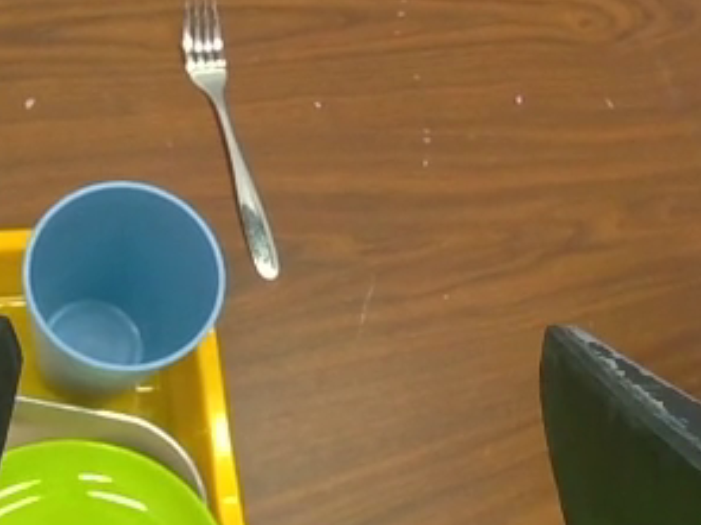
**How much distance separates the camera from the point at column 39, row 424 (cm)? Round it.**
43 centimeters

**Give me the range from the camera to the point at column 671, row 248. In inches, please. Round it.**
28 inches

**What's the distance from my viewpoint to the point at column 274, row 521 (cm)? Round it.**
52 centimeters

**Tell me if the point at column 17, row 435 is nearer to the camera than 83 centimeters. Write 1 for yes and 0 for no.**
1

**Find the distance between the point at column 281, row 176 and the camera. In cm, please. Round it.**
60 centimeters

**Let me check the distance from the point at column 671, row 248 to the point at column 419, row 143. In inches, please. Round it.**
8 inches

